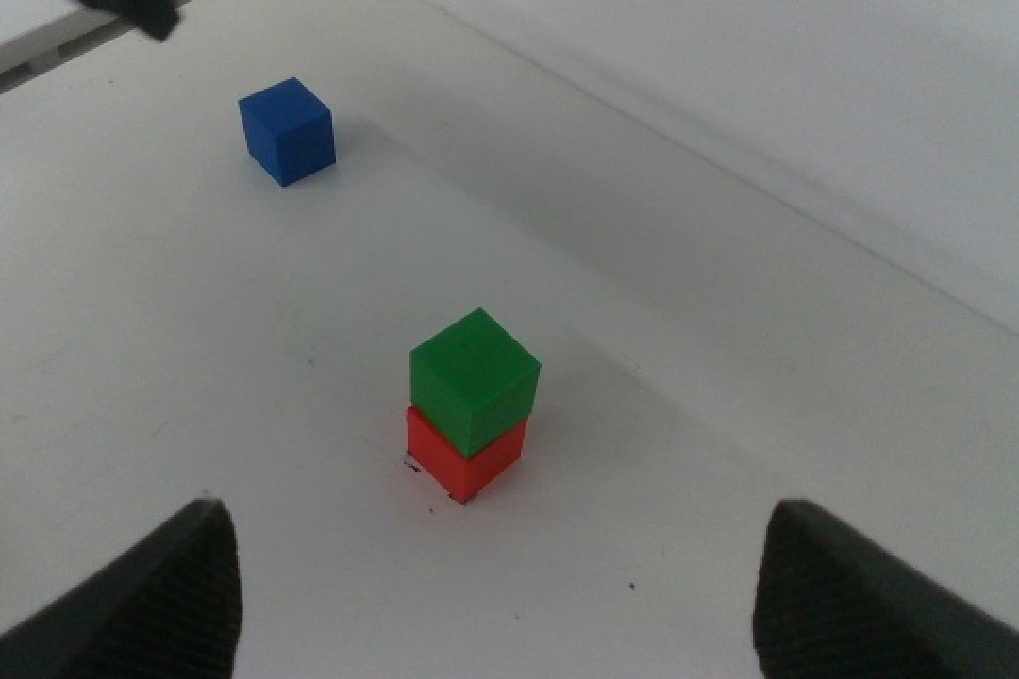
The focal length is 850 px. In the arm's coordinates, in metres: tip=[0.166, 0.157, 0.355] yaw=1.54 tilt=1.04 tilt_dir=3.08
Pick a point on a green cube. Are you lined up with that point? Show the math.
Green cube: at (476, 370)
Spot straight below the gripper: below the picture
Error right in the picture ≈ 0.016 m
Error up in the picture ≈ 0.214 m
Picture right, in the arm's axes = (cos(yaw), sin(yaw)) = (cos(1.54), sin(1.54)) = (0.031, 1.000)
Picture up, in the arm's axes = (-sin(yaw), cos(yaw)) = (-1.000, 0.031)
Move = error right * picture right + error up * picture up = 0.016 * (0.031, 1.000) + 0.214 * (-1.000, 0.031) = (-0.214, 0.023) m
New position = tip + move = (0.166, 0.157) + (-0.214, 0.023) = (-0.048, 0.180) m
Length of the move = sqrt((-0.214)^2 + 0.023^2) = 0.215 m
Lined up (within 0.02 m)? 0.215 >= 0.02, so no
